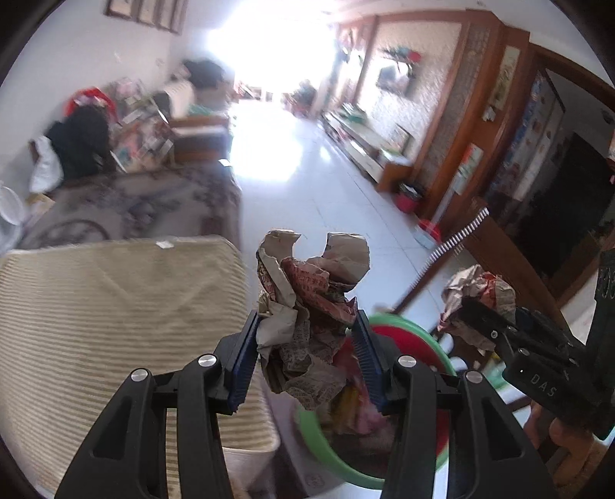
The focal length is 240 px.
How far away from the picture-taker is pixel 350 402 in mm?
295

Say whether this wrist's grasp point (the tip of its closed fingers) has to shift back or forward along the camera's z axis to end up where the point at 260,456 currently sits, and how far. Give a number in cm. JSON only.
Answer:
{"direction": "forward", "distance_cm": 6.6}

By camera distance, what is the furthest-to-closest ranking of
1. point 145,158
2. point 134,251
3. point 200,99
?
point 200,99 > point 145,158 > point 134,251

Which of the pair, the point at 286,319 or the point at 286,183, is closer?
the point at 286,319

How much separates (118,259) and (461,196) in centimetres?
221.5

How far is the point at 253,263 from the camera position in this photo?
1.38m

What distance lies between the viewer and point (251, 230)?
1.58m

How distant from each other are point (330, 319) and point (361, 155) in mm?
2807

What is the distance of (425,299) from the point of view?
146.9cm

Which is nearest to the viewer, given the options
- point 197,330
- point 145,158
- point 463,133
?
point 197,330

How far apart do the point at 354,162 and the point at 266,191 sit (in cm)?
140.5

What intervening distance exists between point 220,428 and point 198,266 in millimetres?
262

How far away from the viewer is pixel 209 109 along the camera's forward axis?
7.039 ft

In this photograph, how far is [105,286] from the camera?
0.30 meters

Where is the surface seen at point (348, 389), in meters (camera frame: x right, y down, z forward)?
(0.060, 0.194, 0.310)

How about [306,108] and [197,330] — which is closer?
[197,330]

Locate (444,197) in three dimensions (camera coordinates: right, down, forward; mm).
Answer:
(1306, -588, 1947)

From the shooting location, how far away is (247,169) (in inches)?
85.90

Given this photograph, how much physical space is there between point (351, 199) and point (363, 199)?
0.472ft

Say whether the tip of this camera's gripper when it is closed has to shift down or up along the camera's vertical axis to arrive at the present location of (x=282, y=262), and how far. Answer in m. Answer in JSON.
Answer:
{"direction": "up", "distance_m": 0.033}

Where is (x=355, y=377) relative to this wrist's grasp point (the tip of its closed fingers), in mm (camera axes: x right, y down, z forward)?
(70, 139, 181)

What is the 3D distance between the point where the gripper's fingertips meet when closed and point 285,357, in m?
0.04

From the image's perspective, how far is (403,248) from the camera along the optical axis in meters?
1.78

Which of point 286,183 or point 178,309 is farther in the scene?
point 286,183

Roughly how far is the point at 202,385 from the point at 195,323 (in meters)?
0.28

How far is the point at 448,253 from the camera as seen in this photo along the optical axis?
1.405ft

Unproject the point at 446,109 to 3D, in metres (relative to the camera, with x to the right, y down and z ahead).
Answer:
(1.318, -1.426, 1.627)
